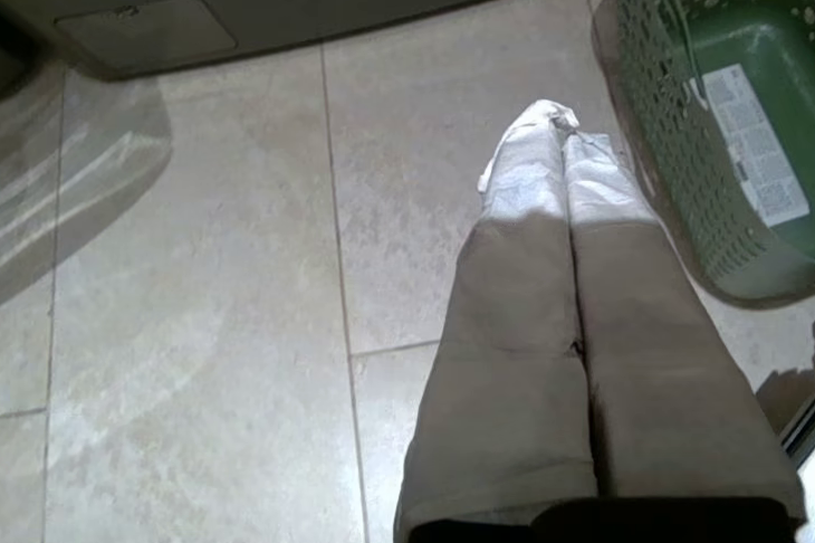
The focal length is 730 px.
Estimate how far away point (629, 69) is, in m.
0.715
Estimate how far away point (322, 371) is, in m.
0.772
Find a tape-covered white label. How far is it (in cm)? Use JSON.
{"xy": [773, 190], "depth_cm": 79.7}
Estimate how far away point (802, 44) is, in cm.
82.8
